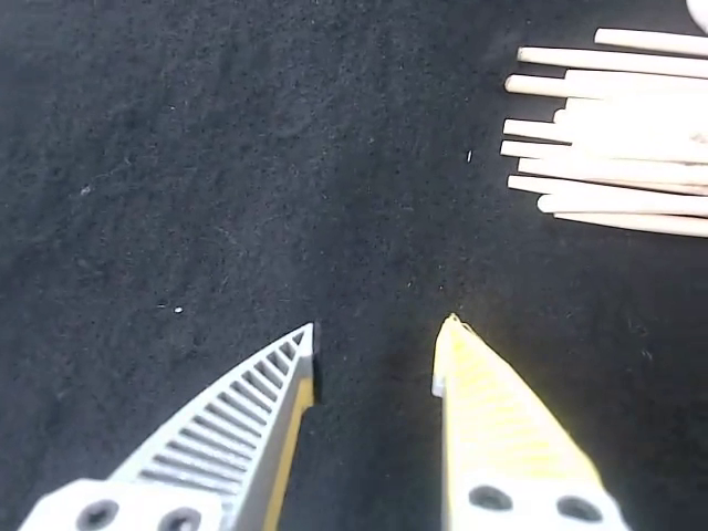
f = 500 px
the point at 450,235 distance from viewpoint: 16.8 centimetres
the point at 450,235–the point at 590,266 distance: 4.4 centimetres
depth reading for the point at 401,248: 16.9 centimetres
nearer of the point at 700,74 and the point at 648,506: the point at 648,506
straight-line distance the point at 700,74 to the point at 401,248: 11.6 centimetres
